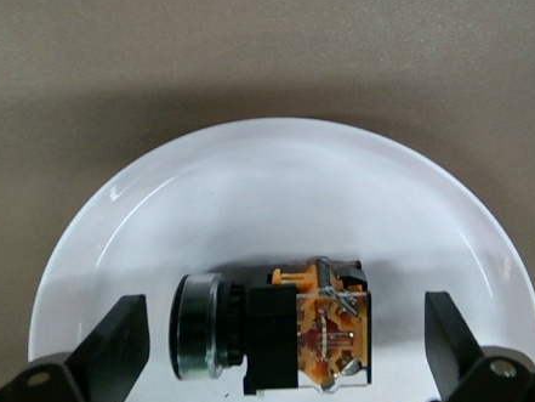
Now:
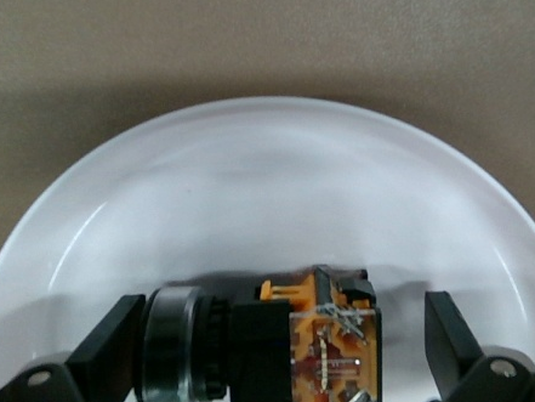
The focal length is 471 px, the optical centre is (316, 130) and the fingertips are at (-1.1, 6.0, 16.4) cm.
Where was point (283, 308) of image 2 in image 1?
[290, 291]
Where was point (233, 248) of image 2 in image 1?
[249, 240]
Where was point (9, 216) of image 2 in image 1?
[60, 213]
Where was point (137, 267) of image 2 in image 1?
[168, 256]
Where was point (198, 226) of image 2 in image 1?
[219, 222]
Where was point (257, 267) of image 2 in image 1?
[269, 257]
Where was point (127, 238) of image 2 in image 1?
[160, 231]
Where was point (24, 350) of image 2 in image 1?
[74, 319]
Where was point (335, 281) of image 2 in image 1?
[334, 269]
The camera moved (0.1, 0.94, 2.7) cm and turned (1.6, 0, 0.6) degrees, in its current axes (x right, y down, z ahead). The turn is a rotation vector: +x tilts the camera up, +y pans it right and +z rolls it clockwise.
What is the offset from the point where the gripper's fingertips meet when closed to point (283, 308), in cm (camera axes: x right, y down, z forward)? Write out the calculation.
In image 1: (290, 291)
Lens distortion: small
With the camera's turn undone = (290, 291) rotated by (-1.6, 0, -0.6) degrees = (292, 306)
Parallax in x = 292 - 283 = 9 px, too small to triangulate
Depth ~ 12.9 cm
Right of the camera = (x - centre x) * depth / focal length = (283 - 316) * 12.9 / 471 = -0.9 cm
Down from the camera = (y - centre y) * depth / focal length = (308 - 130) * 12.9 / 471 = 4.9 cm
Offset = (right, down, depth) - fingertips = (-0.9, 4.9, 12.9) - (-1.1, 6.0, 16.4) = (0.2, -1.1, -3.5) cm
Would the fingertips close on that exact spot? maybe
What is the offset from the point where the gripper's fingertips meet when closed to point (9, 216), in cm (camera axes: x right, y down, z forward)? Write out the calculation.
In image 1: (60, 213)
Lens distortion: small
With the camera's turn undone = (60, 213) rotated by (-1.6, 0, -0.6) degrees = (60, 229)
Parallax in x = 60 - 9 = 51 px
Pixels from centre = 60 - 316 = -256 px
Depth = (focal length * move right - pixels from centre * move ahead) / parallax = (471 * 0.1 - (-256) * 2.7) / 51 = (47.1 - (-691.2)) / 51 = 738.3 / 51 = 14.5 cm
Right of the camera ~ -9.6 cm
Down from the camera ~ 2.7 cm
Offset = (right, down, depth) - fingertips = (-9.6, 2.7, 14.5) - (-1.1, 6.0, 16.4) = (-8.5, -3.3, -1.9) cm
Would the fingertips close on that exact spot? no
